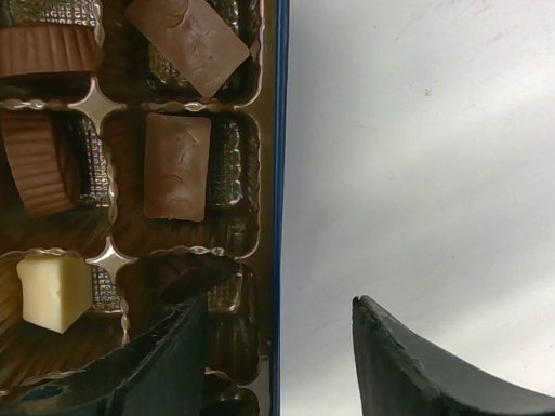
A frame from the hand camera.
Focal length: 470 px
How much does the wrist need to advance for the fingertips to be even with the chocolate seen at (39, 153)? 0.036m
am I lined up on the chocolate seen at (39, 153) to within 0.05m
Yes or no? no
